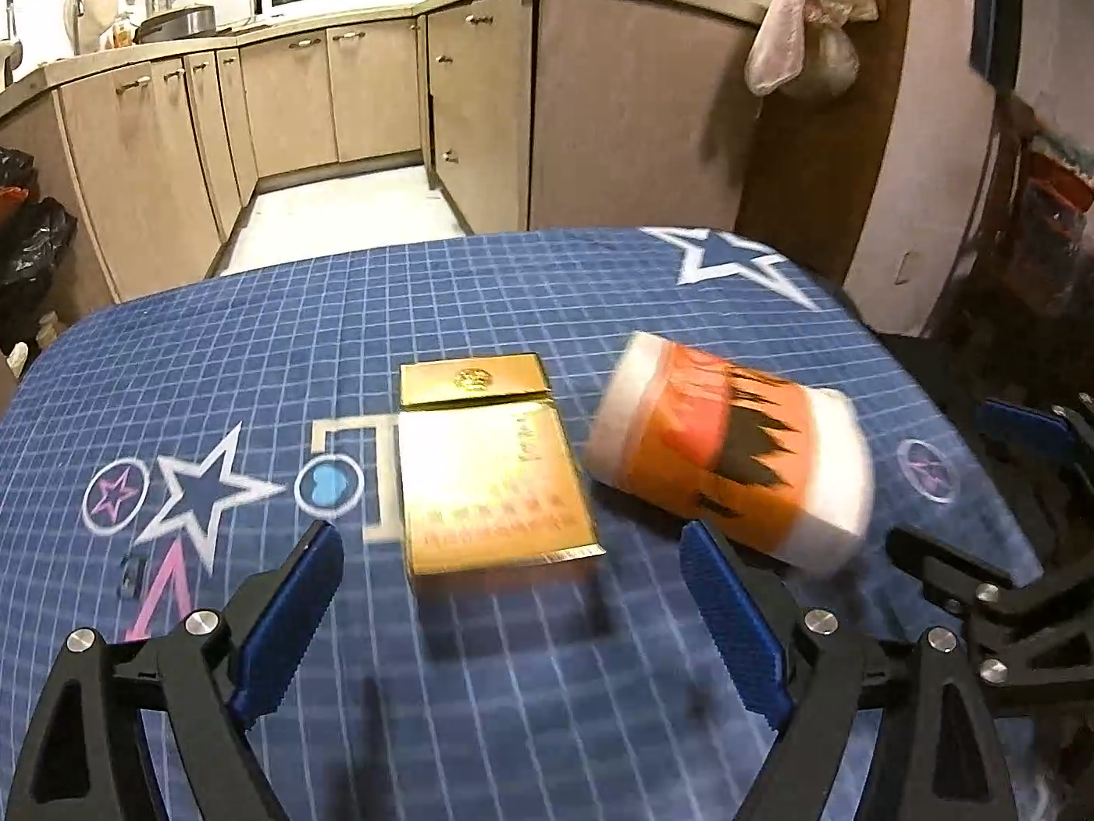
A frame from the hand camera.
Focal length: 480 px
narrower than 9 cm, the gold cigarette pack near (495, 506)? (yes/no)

yes

